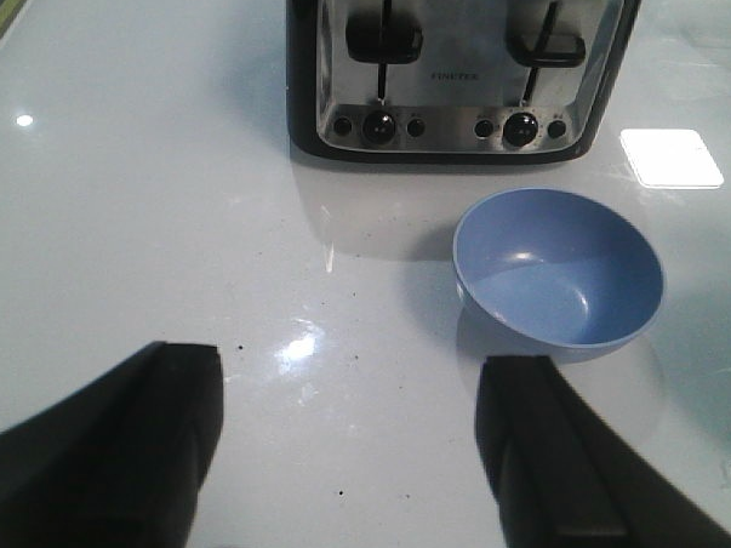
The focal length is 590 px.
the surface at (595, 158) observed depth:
53.5 centimeters
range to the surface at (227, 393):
38.0 centimeters
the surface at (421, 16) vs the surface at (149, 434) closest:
the surface at (149, 434)
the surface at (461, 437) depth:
36.8 centimeters
